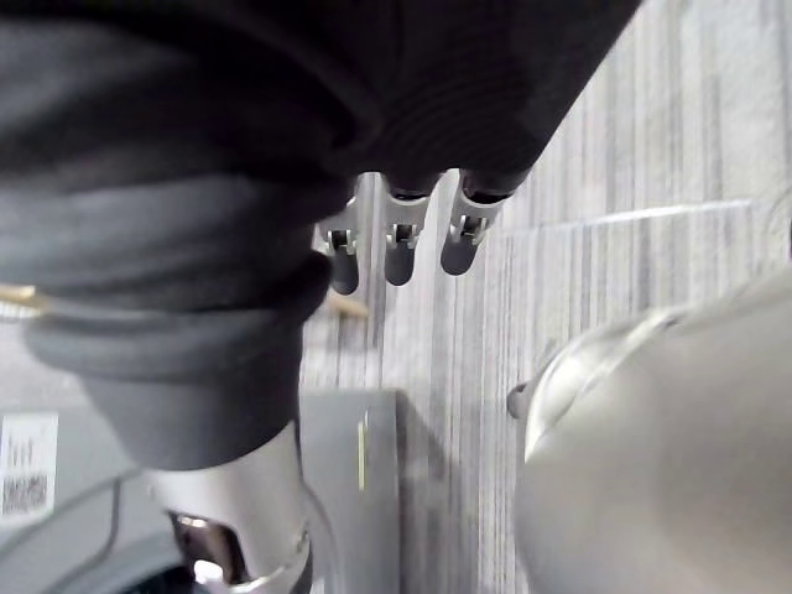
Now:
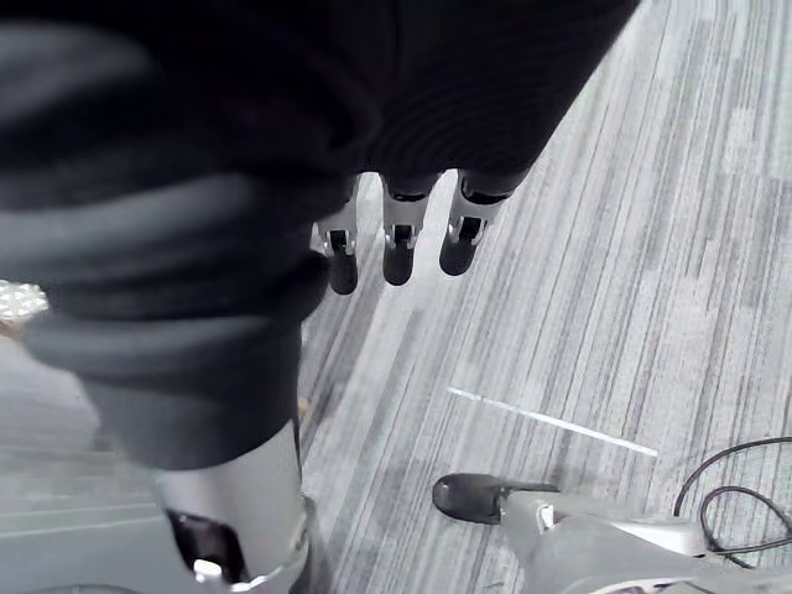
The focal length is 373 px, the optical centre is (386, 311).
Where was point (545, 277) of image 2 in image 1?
hidden
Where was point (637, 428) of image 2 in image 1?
[721, 183]
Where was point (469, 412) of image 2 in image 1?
[531, 248]
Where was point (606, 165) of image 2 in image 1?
out of view
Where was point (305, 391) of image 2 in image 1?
[361, 296]
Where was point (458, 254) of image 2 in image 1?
on the gripper
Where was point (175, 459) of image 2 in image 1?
on the gripper
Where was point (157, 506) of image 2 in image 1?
hidden
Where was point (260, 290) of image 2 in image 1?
on the gripper
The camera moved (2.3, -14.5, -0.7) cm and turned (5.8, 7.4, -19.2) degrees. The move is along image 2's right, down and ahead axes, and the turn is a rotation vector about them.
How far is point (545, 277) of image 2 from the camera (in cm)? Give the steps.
In image 1: hidden, so can't triangulate
Depth by eye: about 65.8 cm
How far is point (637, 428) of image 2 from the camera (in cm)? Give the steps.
In image 1: (721, 183)
Lens distortion: small
Without the rotation = (721, 183) rotated by (-5.8, -7.4, 19.2) degrees = (654, 329)
Parallax in y = 329 - 428 = -99 px
Pixels from centre = 329 - 311 = 18 px
Depth = (focal length * move down - pixels from centre * move ahead) / parallax = (373 * (-14.5) - 18 * (-0.7)) / (-99) = (-5408.5 - (-12.6)) / (-99) = -5395.9 / (-99) = 54.5 cm
